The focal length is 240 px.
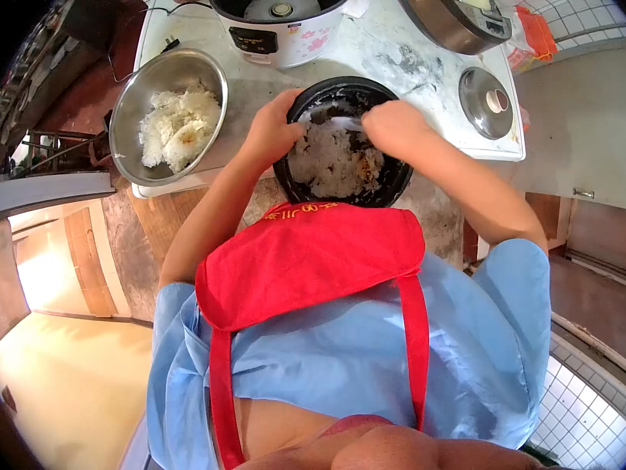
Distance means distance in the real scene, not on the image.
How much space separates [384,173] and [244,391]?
417 mm

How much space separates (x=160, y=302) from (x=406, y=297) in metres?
0.277

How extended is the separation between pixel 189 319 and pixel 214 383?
0.073m

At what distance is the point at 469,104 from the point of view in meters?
0.430

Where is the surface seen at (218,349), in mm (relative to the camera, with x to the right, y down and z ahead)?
(-77, 90, 165)

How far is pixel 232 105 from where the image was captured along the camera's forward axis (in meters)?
0.424

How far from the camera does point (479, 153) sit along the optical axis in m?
0.479

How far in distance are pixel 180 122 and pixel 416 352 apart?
52.4cm

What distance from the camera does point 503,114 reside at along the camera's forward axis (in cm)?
42.5

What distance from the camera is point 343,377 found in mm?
135

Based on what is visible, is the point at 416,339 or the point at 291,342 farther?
the point at 291,342

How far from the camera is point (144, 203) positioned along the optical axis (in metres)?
1.206

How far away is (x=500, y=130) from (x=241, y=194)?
2.130 feet

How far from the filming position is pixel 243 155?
0.281 meters

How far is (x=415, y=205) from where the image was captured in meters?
1.332

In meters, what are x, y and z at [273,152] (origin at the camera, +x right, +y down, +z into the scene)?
(-0.050, -0.102, 0.284)

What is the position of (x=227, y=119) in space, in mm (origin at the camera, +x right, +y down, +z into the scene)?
(-177, -235, 427)

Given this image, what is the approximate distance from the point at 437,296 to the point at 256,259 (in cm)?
17.2

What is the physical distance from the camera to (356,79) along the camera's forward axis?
296 mm
